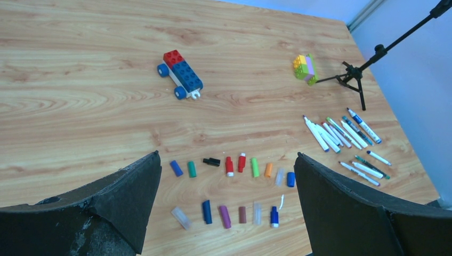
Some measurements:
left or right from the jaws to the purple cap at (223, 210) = Left.
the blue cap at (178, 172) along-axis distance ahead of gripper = 12.9 centimetres.
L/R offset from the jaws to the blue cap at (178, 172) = Left 9.6 centimetres.
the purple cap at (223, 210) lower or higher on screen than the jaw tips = Lower.
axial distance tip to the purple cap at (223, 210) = 7.3 centimetres.
